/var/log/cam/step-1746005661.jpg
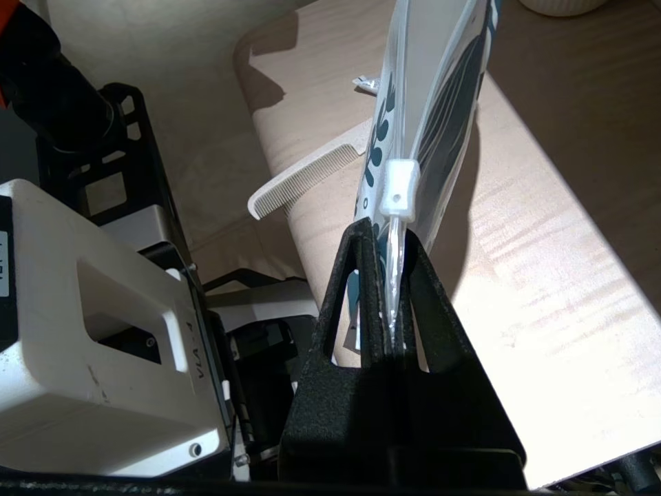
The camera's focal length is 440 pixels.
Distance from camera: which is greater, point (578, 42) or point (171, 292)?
Point (171, 292).
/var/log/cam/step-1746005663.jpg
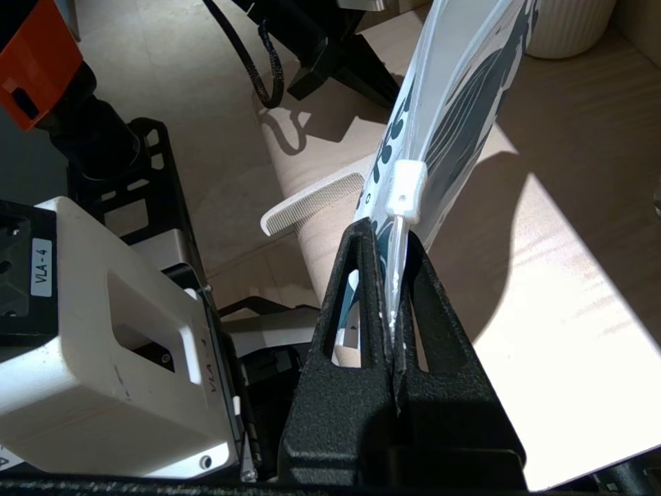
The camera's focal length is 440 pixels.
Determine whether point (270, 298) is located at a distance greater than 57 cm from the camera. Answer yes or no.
Yes.
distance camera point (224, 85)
Approx. 182.0 cm.
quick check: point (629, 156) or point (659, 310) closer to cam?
Point (659, 310).
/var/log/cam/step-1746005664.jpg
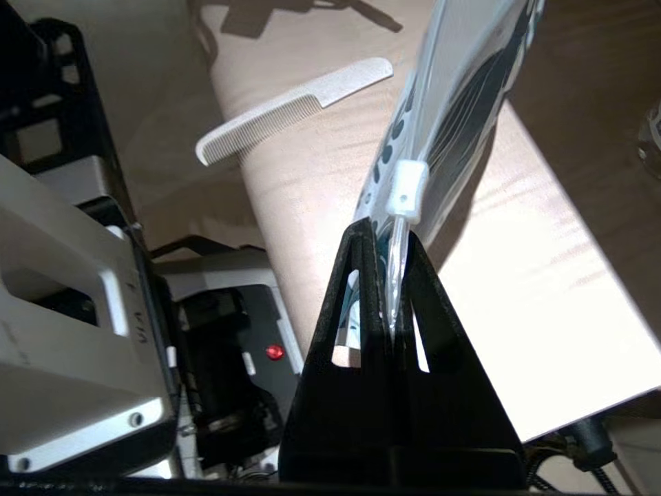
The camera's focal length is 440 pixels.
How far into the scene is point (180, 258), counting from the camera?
Approx. 92.5 cm.
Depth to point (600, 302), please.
Approx. 27.2 cm.
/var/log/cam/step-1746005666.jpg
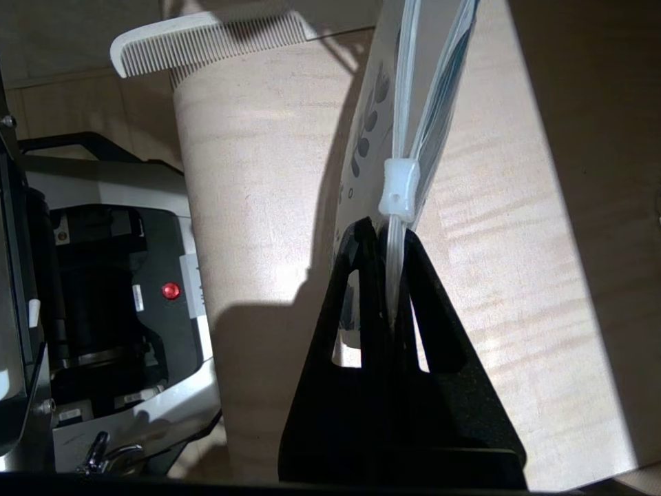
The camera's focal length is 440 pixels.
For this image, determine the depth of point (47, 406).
Approx. 31.7 cm.
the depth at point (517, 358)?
Approx. 23.3 cm.
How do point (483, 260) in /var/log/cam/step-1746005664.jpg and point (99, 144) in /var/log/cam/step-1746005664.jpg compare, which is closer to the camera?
Point (483, 260) in /var/log/cam/step-1746005664.jpg.
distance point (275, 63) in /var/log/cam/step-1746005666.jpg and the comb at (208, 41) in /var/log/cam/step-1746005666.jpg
Approx. 3.7 cm.
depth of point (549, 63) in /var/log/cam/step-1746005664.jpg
Approx. 33.5 cm.
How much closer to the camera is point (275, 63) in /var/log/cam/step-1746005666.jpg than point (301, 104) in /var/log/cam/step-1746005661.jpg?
16.3 cm.
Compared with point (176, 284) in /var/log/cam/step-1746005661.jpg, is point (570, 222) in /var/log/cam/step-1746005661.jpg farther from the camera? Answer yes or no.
No.
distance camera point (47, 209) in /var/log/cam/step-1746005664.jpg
Approx. 31.3 cm.
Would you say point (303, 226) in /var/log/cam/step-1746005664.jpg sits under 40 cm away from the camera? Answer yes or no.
Yes.
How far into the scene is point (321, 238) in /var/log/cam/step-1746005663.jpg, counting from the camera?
Approx. 38.9 cm.
